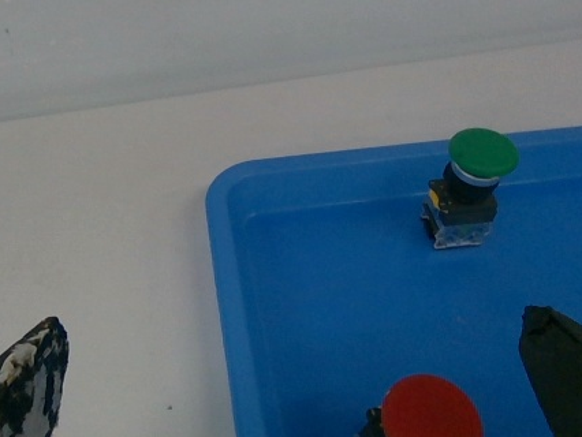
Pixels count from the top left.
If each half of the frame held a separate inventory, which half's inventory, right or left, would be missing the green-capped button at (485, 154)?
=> Left.
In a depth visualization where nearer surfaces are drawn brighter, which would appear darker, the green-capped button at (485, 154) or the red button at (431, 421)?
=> The green-capped button.
